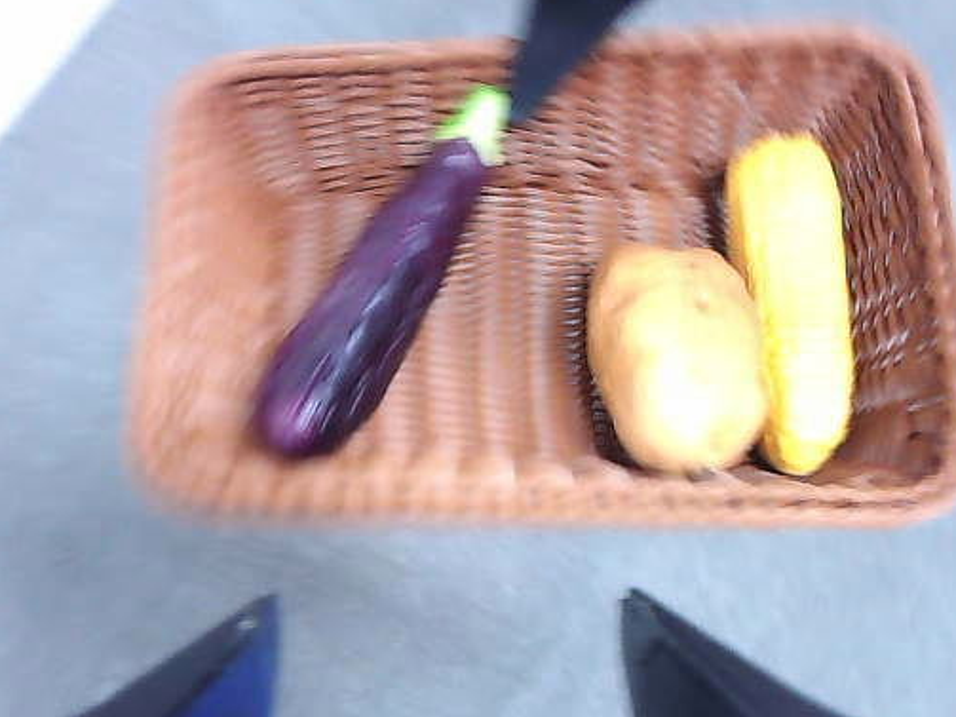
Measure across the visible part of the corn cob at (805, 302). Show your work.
Real span ≈ 3.9 cm
Edges: (757, 307), (850, 299)
Span in the image = √((850 − 757)² + (307 − 299)²) = 93 px
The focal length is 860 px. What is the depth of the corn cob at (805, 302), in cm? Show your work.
Distance from the camera = focal length × real span / span in the image = 860 × 3.9 / 93 = 36.1 cm
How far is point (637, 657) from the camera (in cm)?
10.6
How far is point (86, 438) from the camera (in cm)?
56.4
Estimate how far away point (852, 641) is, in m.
0.434
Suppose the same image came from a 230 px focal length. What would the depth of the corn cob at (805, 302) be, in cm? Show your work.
Distance from the camera = focal length × real span / span in the image = 230 × 3.9 / 93 = 9.6 cm
